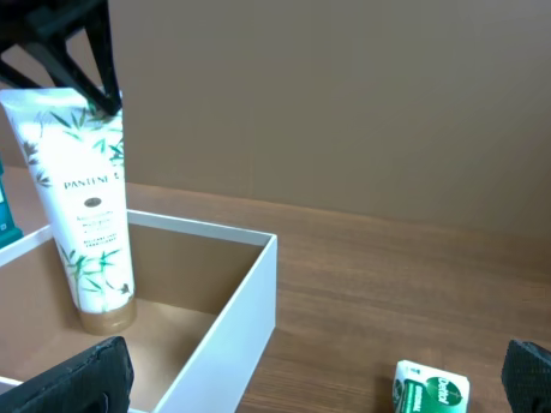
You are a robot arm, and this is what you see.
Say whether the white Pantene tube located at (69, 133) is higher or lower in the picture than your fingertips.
Higher

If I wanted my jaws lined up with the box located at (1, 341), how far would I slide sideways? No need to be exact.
Left by 0.24 metres

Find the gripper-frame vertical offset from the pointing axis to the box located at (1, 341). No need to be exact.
Down by 0.13 metres

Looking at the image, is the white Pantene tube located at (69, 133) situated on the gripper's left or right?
Left

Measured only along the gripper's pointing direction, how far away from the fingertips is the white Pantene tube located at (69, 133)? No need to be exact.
0.21 metres

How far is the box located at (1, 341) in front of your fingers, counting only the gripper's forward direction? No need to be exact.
0.15 metres

